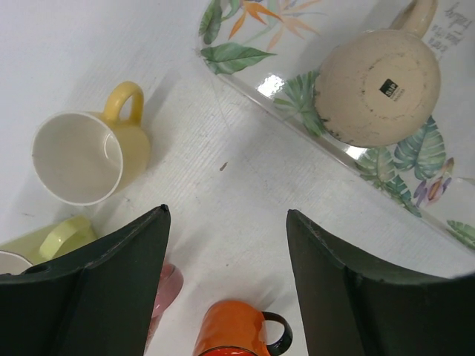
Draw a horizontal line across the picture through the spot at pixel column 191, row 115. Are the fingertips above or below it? Below.
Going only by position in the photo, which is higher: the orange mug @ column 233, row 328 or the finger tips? The finger tips.
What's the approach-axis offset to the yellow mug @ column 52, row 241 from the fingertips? Approximately 3.9 centimeters.
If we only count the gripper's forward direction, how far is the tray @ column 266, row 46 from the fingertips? Approximately 22.3 centimeters.
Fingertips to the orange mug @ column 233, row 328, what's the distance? Approximately 22.1 centimeters.
